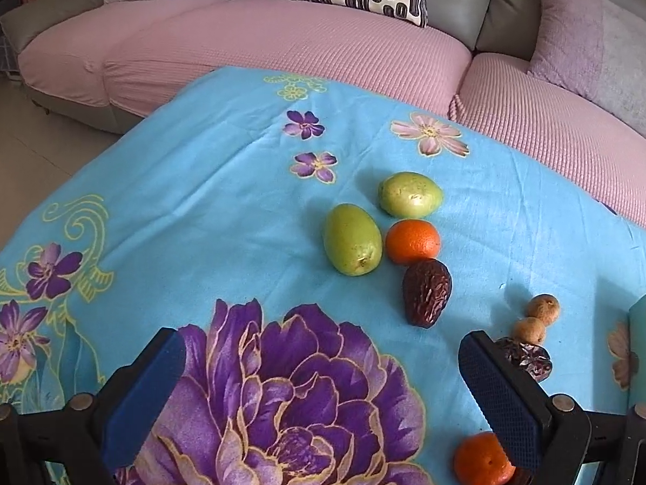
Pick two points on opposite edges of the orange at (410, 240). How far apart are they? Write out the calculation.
Real span ≈ 3.8 cm
Opposite edges: (385, 248), (437, 233)
Span in pixels = sqrt((437 - 385)^2 + (248 - 233)^2) = 54 px
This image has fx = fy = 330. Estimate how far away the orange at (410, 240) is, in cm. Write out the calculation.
Distance from the camera = focal length * real span / span in pixels = 330 * 3.8 / 54 = 23.2 cm
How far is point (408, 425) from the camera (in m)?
0.160
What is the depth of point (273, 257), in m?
0.225
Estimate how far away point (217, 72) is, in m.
0.403
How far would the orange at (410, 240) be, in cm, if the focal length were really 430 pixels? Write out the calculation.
Distance from the camera = focal length * real span / span in pixels = 430 * 3.8 / 54 = 30.3 cm
